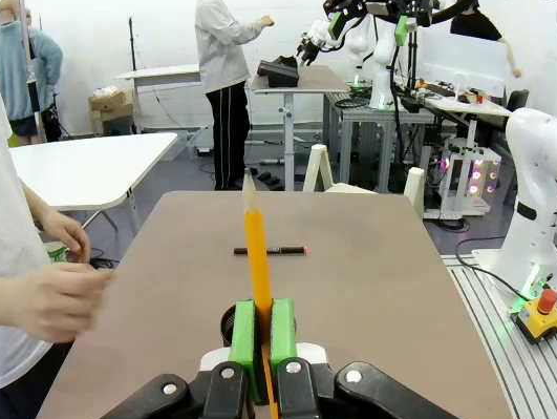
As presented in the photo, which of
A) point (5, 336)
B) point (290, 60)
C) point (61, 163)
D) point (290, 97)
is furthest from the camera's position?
point (290, 60)

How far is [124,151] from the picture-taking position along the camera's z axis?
3.979 ft

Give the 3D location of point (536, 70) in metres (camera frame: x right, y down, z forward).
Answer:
(2.621, -1.419, 3.055)

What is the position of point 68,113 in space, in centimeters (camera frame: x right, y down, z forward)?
(-266.2, -124.4, 424.5)

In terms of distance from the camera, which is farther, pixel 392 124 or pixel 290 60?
pixel 290 60

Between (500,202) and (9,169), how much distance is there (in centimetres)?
353.1

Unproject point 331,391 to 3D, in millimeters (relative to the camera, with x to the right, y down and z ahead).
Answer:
(16, 53, 101)

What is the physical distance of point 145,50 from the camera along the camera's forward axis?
3.93 metres

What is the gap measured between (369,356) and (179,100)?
4062 mm

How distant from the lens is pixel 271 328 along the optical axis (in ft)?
0.44

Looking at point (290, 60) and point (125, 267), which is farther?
point (290, 60)

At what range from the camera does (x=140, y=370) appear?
451mm

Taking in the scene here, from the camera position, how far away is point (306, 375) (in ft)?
0.34

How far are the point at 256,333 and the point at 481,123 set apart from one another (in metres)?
3.37

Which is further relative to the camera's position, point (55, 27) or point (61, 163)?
point (55, 27)

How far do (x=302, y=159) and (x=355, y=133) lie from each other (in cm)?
64.2

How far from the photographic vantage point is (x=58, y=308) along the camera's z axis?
0.34 m

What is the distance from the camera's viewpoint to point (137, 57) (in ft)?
13.01

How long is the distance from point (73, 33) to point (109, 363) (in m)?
4.60

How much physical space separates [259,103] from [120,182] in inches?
132.99

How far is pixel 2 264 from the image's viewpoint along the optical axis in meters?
0.46

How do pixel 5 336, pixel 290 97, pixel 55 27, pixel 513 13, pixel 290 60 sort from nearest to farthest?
pixel 5 336, pixel 290 97, pixel 290 60, pixel 513 13, pixel 55 27

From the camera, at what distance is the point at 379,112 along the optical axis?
7.688ft
